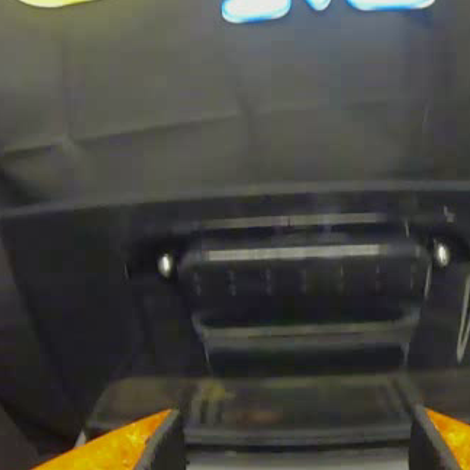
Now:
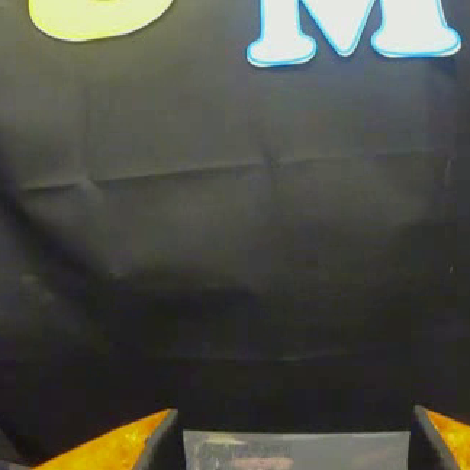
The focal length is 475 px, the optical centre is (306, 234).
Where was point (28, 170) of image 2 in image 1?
[8, 134]
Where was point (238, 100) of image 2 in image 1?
[214, 55]
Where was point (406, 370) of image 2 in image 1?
[394, 318]
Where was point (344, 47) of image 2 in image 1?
[319, 1]
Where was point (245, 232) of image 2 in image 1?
[226, 185]
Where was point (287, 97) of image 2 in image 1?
[264, 51]
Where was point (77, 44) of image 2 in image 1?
[53, 9]
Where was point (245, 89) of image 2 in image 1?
[221, 44]
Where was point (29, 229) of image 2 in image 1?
[13, 193]
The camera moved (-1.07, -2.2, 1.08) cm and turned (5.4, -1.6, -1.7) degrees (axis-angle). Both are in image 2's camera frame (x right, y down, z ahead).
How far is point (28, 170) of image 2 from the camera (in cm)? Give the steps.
In image 1: (8, 134)
Lens distortion: too large to triangulate
Depth by eye ≈ 74.0 cm
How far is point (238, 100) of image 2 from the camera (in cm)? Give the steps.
In image 1: (214, 55)
Lens distortion: too large to triangulate
Depth by eye ≈ 76.5 cm
